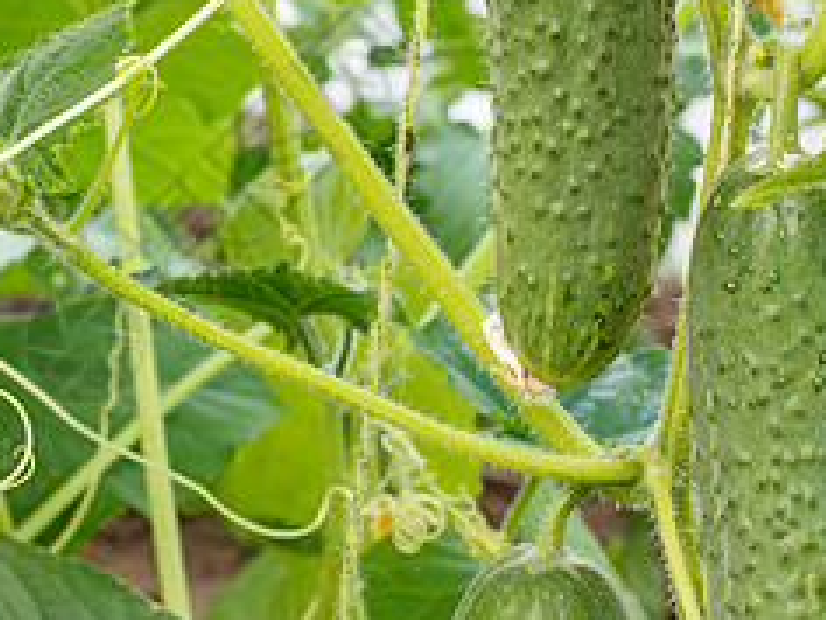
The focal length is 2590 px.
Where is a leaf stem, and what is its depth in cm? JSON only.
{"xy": [334, 383], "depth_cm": 49.0}
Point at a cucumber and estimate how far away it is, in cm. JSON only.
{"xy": [579, 75], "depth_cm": 47.1}
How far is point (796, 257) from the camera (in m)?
0.454
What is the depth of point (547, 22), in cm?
47.4
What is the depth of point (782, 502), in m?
0.453
